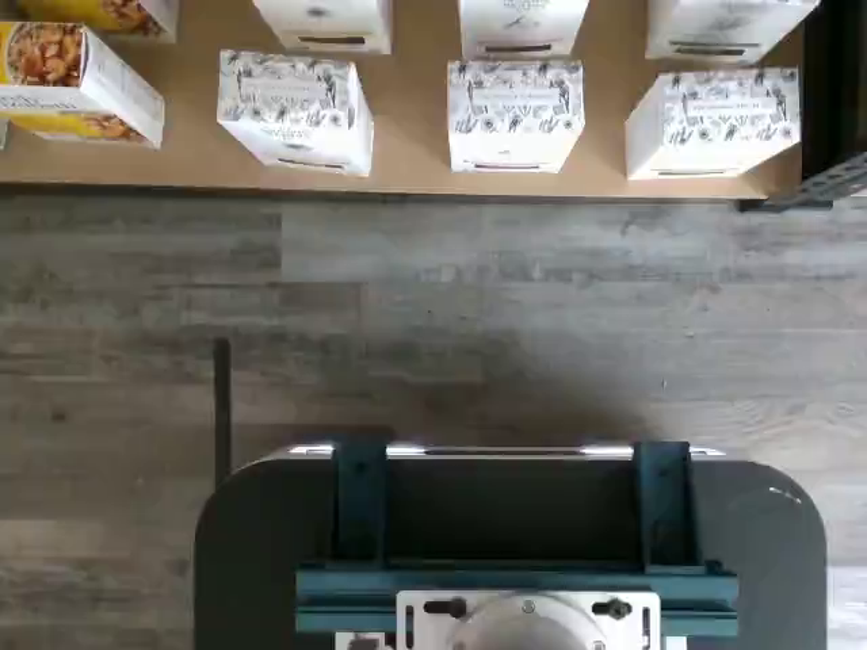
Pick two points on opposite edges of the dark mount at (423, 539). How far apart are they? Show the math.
Actual size ≈ 49.5 cm
Edges: (195, 539), (825, 539)
Apparent size = 825 - 195 = 630 px
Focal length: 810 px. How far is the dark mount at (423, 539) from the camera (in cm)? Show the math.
Distance = focal length · actual size / apparent size = 810 · 49.5 / 630 = 63.6 cm
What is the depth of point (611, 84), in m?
0.920
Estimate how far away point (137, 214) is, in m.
1.004
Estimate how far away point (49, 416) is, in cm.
100.5
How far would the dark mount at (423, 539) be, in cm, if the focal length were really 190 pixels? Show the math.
Distance = focal length · actual size / apparent size = 190 · 49.5 / 630 = 14.9 cm
